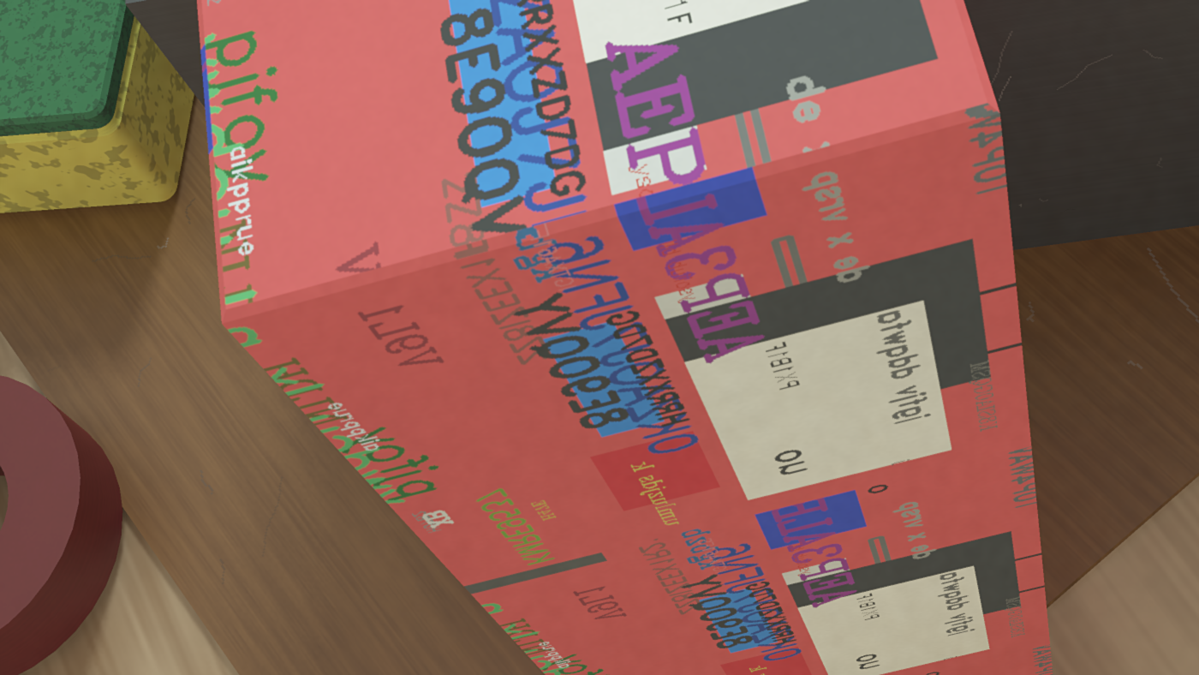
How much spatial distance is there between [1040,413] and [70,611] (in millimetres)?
198

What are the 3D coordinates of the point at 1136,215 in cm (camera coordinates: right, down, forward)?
(10.4, -2.4, 36.8)

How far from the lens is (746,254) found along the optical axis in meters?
0.173

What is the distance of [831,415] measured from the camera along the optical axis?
206 millimetres

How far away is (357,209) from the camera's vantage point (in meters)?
0.169

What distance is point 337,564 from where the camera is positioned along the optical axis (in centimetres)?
38.4

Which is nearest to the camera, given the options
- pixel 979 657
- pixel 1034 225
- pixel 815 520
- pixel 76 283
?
pixel 815 520

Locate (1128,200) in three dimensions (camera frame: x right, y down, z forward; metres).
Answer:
(0.101, -0.026, 0.363)

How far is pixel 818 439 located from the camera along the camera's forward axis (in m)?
0.211

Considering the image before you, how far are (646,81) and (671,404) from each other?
4.2 cm

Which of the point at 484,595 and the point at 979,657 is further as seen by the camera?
the point at 979,657

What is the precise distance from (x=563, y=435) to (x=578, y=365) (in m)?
0.015

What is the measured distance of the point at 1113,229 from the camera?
0.372 metres

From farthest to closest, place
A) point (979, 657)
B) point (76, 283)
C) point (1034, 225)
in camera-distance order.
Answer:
point (76, 283) → point (1034, 225) → point (979, 657)

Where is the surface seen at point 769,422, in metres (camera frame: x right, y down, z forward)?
(0.018, 0.009, 0.205)

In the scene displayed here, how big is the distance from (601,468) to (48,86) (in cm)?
24.1

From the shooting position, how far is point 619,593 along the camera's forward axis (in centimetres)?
24.2

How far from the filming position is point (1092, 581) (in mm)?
348

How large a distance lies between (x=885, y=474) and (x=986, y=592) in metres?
0.051

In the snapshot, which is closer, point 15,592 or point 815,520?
point 815,520

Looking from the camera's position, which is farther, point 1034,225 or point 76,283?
point 76,283

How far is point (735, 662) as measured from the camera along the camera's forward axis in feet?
0.898

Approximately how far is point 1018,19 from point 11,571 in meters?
0.221
